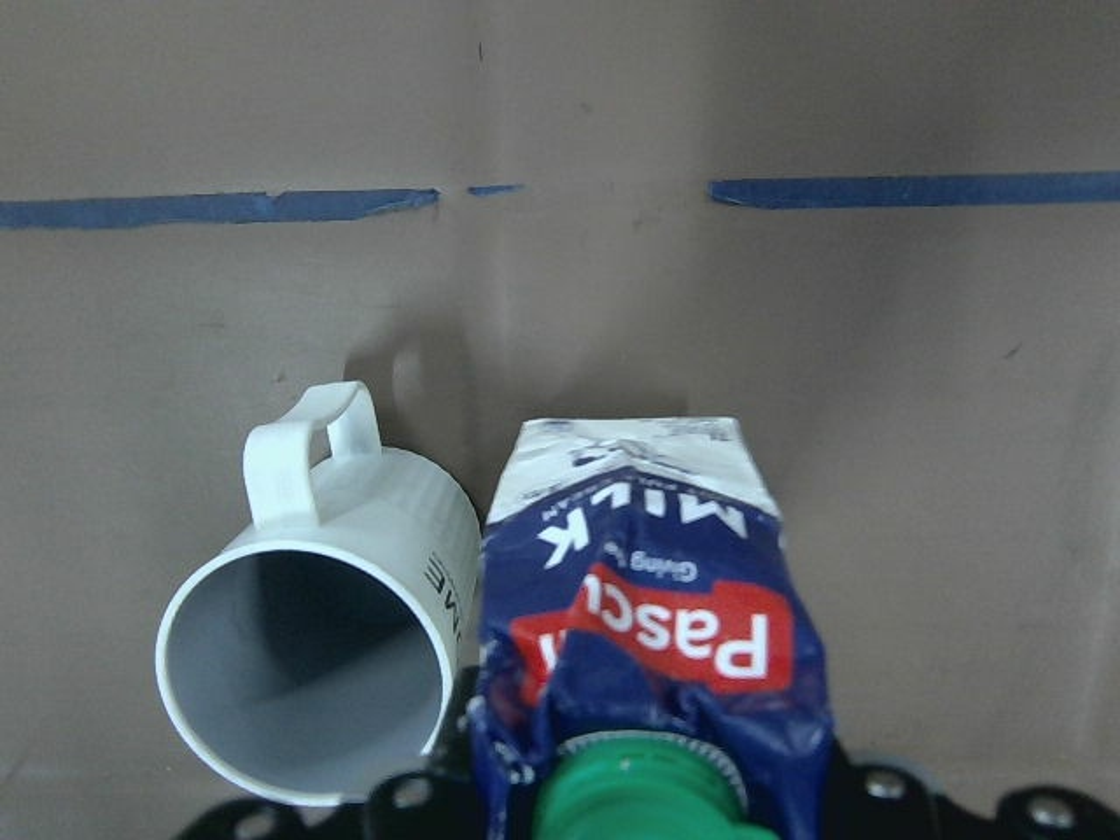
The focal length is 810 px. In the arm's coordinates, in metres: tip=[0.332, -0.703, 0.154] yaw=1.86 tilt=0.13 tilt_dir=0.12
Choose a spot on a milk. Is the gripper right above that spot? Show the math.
Milk: at (650, 629)
Where the gripper would land: (605, 485)
Gap right in the picture ≈ 0.003 m
Gap up in the picture ≈ 0.027 m (as if seen from straight overhead; perspective puts the point's pixel below the landing spot)
Picture right, in the arm's axes = (cos(yaw), sin(yaw)) = (cos(1.86), sin(1.86)) = (-0.285, 0.958)
Picture up, in the arm's axes = (-sin(yaw), cos(yaw)) = (-0.958, -0.285)
Move = gap right · picture right + gap up · picture up = 0.003 · (-0.285, 0.958) + 0.027 · (-0.958, -0.285) = (-0.027, -0.005) m
Target = tip + move = (0.332, -0.703) + (-0.027, -0.005) = (0.305, -0.708) m
Length of the move = √((-0.027)² + (-0.005)²) = 0.027 m
Lined up (within 0.02 m)? 0.027 ≥ 0.02, so no
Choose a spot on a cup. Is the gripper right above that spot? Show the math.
Cup: at (317, 657)
Where the gripper would land: (605, 485)
Gap right in the picture ≈ -0.104 m
Gap up in the picture ≈ -0.052 m
Picture right, in the arm's axes = (cos(yaw), sin(yaw)) = (cos(1.86), sin(1.86)) = (-0.285, 0.958)
Picture up, in the arm's axes = (-sin(yaw), cos(yaw)) = (-0.958, -0.285)
Move = gap right · picture right + gap up · picture up = -0.104 · (-0.285, 0.958) + (-0.052) · (-0.958, -0.285) = (0.079, -0.085) m
Target = tip + move = (0.332, -0.703) + (0.079, -0.085) = (0.411, -0.788) m
Length of the move = √(0.079² + (-0.085)²) = 0.116 m
Lined up (within 0.02 m)? 0.116 ≥ 0.02, so no
